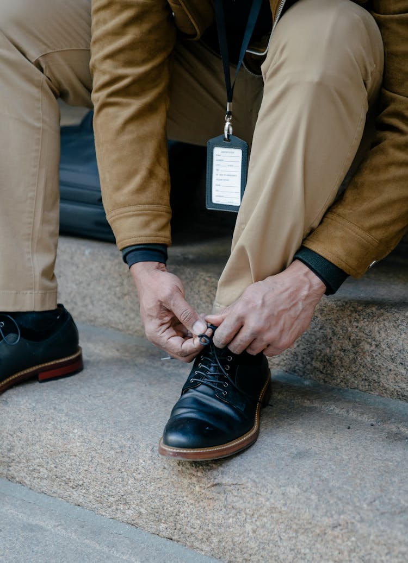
[request] Say the depth of the id badge holder @ (226, 172).
[reply] 1.33 m
[request] How far is the ribbed knit cuff @ (322, 269) located from the badge clip @ (228, 122)?
[reply] 0.28 m
[request] need distance the id badge holder @ (226, 172) to the second black shoe @ (217, 406)
[reply] 0.36 m
[request] Could you tell me how far apart the spot at (250, 224) and the spot at (38, 311) really are?
[reply] 0.41 m
[request] How far is the spot at (340, 324) away from the spot at (264, 446)?
[reply] 0.26 m
[request] How far back from the lens is the badge clip @ (228, 122)?
[reply] 1.31 m
[request] Which one is closer to the lens, the ribbed knit cuff @ (322, 269) or the spot at (38, 311), in this image?
[reply] the ribbed knit cuff @ (322, 269)
[request] Determine whether the second black shoe @ (217, 406) is positioned at a distance of less than 1.6 m from the camera. Yes or no?
[reply] yes
